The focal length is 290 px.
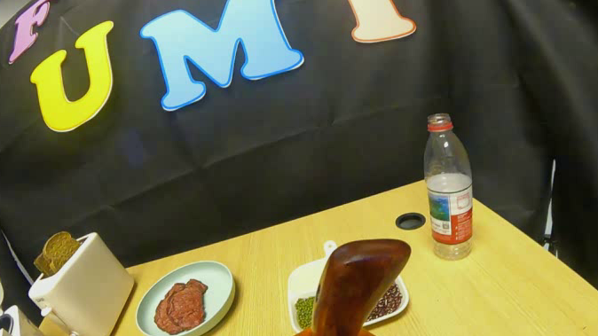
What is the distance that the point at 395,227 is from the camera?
0.451m

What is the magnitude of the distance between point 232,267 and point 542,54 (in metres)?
0.822

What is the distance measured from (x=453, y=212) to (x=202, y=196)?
56.5cm

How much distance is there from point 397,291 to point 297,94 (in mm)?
499

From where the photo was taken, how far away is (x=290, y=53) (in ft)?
1.987

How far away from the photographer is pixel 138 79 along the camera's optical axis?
0.598 meters

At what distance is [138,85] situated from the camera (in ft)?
1.976

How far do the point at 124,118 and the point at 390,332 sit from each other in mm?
743

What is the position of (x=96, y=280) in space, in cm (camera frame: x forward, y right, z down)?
(39.3, -38.8, 21.2)

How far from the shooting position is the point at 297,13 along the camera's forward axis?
0.582 meters

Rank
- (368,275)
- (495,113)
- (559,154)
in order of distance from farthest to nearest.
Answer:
(495,113), (559,154), (368,275)

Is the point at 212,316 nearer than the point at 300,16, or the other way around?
the point at 212,316

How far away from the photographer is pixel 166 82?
607 millimetres

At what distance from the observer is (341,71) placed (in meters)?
0.614

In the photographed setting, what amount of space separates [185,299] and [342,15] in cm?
73.1

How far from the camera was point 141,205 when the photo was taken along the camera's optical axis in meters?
0.673

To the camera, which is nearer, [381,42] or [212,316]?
[212,316]

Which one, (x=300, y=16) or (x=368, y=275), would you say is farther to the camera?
(x=300, y=16)

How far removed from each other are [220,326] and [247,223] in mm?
373

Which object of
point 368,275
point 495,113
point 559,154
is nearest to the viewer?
point 368,275

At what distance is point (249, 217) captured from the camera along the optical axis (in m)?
0.693

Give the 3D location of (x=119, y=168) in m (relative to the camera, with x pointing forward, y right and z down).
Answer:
(0.646, -0.473, -0.020)

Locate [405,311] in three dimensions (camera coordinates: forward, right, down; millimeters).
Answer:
(272, 120, 184)
